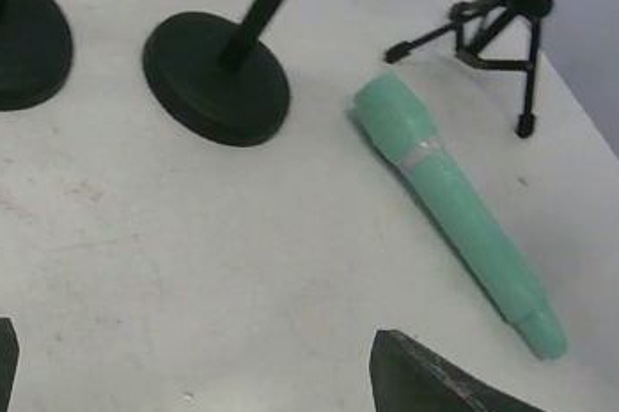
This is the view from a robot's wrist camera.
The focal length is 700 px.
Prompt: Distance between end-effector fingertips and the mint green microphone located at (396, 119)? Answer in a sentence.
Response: The gap from the gripper tips to the mint green microphone located at (396, 119) is around 38.5 centimeters.

